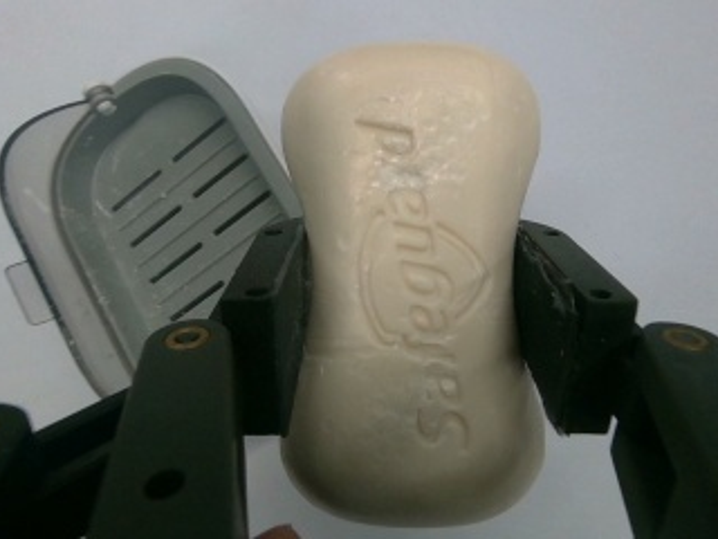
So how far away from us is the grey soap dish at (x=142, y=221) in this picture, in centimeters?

about 18.2 centimeters

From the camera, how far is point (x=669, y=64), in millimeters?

about 217 millimeters

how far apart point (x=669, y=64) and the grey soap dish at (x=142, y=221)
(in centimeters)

about 23.8 centimeters

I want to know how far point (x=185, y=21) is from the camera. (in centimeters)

about 22.8 centimeters

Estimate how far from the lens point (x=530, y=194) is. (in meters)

about 0.207 meters

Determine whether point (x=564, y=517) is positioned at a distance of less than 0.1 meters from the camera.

no

